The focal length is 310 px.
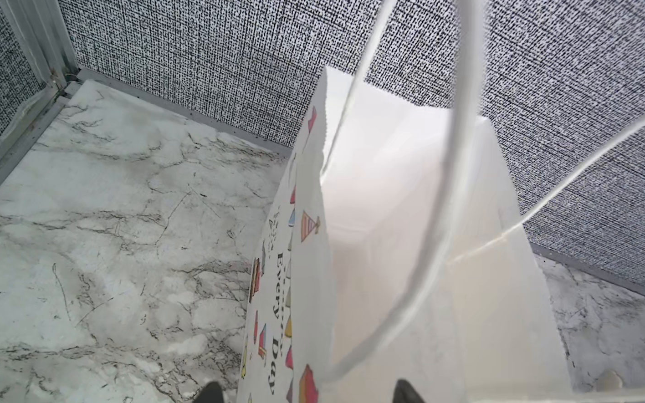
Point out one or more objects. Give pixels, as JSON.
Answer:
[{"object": "bag", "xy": [400, 227]}]

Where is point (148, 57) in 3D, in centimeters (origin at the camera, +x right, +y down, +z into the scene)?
(-24.6, -18.9, 43.0)

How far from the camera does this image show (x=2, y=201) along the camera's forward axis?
311 mm

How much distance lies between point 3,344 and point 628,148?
77.4cm

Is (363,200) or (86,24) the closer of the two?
(363,200)

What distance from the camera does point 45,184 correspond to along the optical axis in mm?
335

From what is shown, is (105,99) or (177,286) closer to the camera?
(177,286)

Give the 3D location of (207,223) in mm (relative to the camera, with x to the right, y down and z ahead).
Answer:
(-148, 28, 383)

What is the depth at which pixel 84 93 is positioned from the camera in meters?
0.41

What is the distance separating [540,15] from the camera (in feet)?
1.14

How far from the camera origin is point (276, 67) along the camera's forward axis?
0.42 m

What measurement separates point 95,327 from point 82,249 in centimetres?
8.2

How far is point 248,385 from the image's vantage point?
237 mm

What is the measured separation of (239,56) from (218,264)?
261 mm

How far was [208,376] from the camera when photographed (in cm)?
30.4

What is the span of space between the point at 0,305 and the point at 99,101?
261 mm

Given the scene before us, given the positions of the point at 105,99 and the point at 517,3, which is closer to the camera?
the point at 517,3

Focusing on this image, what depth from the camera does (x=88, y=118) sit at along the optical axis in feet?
1.29
